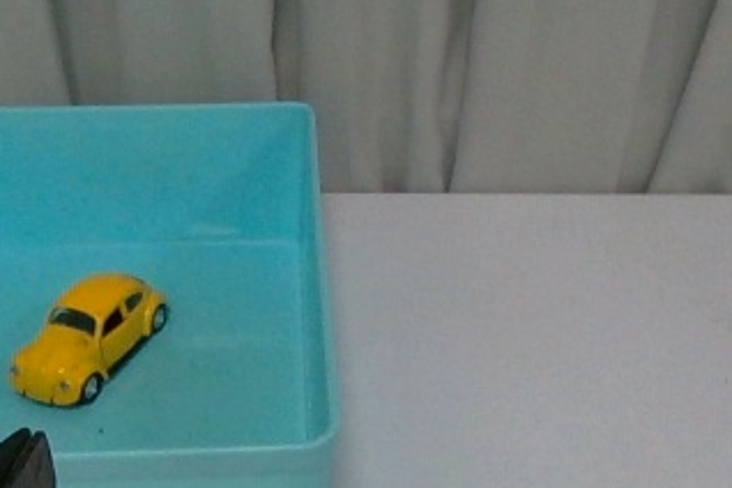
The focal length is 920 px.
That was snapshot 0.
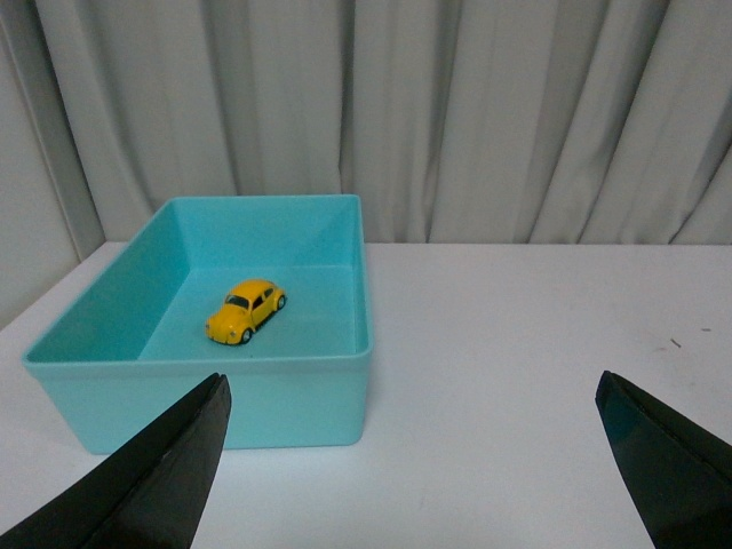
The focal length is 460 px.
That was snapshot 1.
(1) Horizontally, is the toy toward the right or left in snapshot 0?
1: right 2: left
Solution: 2
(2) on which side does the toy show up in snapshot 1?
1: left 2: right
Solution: 1
